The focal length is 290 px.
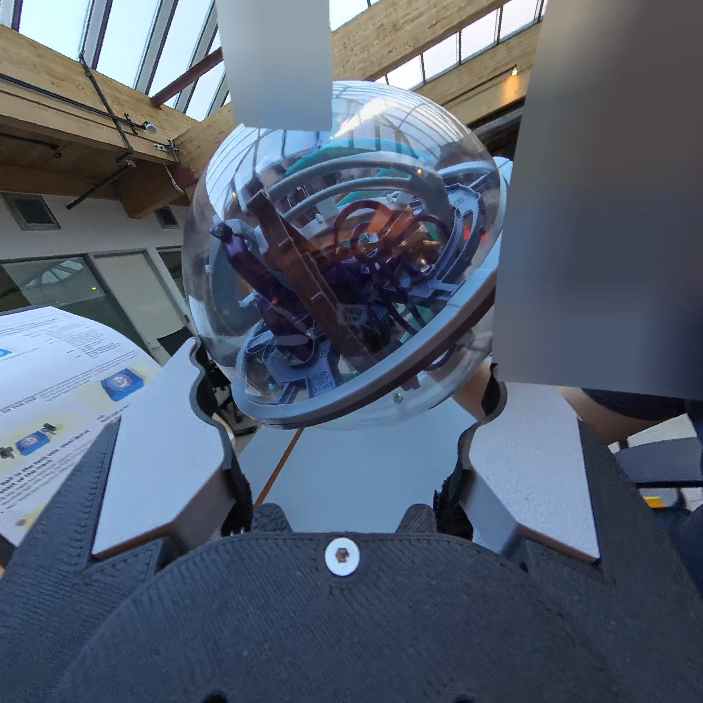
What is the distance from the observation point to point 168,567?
0.049 meters

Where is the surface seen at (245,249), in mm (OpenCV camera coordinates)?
(-35, -33, 97)

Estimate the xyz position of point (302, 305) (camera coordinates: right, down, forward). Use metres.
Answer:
(-0.016, -0.015, 0.097)

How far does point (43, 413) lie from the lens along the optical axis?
39.6cm

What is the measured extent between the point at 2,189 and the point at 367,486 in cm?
530.7

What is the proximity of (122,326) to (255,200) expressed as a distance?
17.566ft

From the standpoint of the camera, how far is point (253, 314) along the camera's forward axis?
103mm

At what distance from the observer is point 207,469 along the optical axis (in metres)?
0.069

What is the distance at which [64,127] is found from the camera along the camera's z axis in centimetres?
289.5

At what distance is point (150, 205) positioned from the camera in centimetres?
465.8

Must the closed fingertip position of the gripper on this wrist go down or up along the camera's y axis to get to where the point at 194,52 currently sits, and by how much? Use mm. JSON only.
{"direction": "up", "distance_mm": 4448}

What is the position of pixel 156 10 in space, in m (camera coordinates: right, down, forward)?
(-2.439, -4.258, 3.682)

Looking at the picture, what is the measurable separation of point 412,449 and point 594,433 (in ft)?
1.757

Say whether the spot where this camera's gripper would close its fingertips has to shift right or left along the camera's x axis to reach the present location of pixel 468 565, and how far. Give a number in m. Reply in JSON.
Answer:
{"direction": "right", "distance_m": 0.020}

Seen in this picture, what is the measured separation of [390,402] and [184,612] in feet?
0.249

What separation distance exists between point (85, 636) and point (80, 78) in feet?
17.138

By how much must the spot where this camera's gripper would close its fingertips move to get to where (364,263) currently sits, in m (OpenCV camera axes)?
(0.005, -0.014, -0.058)

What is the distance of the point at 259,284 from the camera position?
0.098 metres

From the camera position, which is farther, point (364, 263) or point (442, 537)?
point (364, 263)

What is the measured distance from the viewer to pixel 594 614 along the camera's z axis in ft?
0.153

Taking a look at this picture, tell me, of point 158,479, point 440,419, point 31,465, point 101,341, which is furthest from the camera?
point 440,419

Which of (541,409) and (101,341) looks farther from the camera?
(101,341)

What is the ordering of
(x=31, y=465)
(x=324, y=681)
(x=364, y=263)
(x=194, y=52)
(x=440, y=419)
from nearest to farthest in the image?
(x=324, y=681) < (x=364, y=263) < (x=31, y=465) < (x=440, y=419) < (x=194, y=52)

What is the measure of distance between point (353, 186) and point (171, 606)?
11.0cm

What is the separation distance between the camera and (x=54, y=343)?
468 mm

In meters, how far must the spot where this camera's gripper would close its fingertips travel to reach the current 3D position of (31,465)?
0.471
